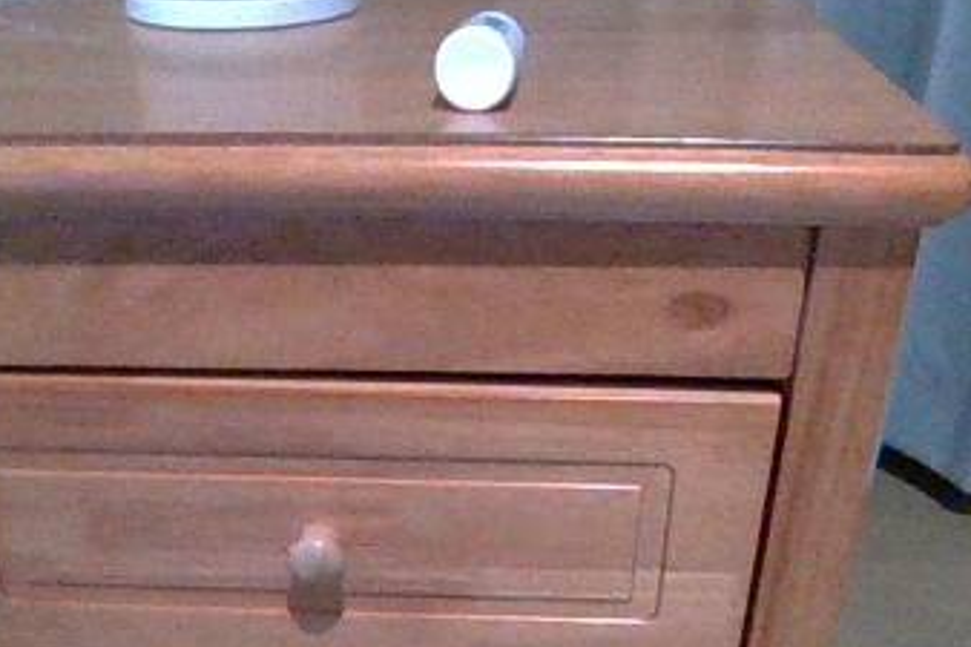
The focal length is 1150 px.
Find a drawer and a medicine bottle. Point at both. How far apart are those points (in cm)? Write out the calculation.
Drawer: at (314, 521), depth ≈ 48.5 cm
Medicine bottle: at (478, 58), depth ≈ 41.5 cm
Gap in the image plane ≈ 18.4 cm
Depth gap = 48.5 − 41.5 = 7.0 cm
Distance = √(gap in the image plane² + depth gap²) = √(18.4² + 7.0²) = 19.7 cm
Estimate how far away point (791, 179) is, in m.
0.390
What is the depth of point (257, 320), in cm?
43.8
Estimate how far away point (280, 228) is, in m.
0.416
